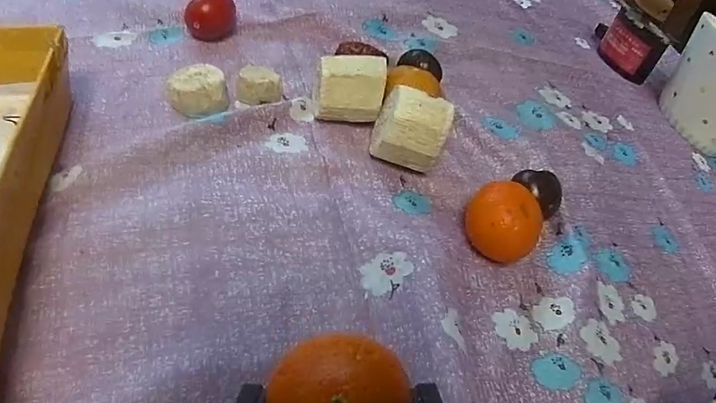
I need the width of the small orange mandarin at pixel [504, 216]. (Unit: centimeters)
3.4 centimeters

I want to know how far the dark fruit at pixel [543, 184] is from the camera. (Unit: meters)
Roughly 0.218 meters from the viewpoint.

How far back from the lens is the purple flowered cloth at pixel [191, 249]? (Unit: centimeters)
Somewhere near 18.1 centimeters.

